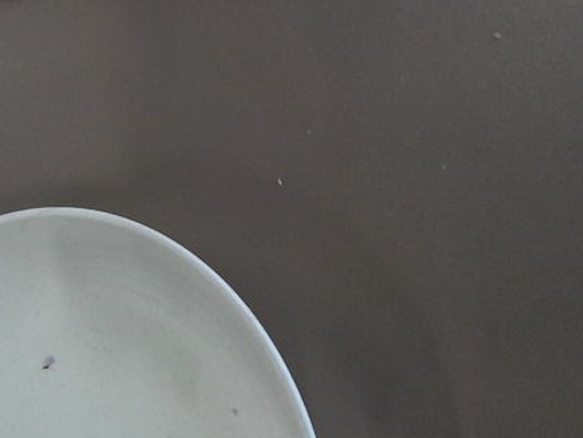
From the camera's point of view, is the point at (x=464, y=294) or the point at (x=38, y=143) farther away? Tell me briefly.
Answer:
The point at (x=38, y=143).
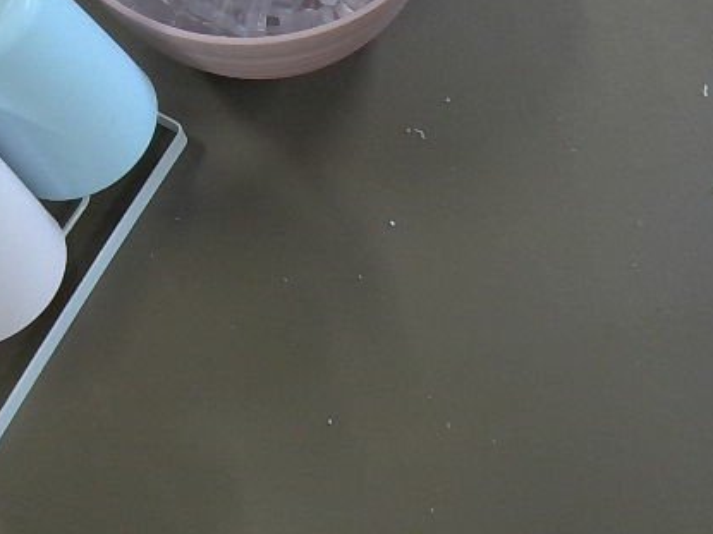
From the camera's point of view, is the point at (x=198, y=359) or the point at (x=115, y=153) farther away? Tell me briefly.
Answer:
The point at (x=198, y=359).
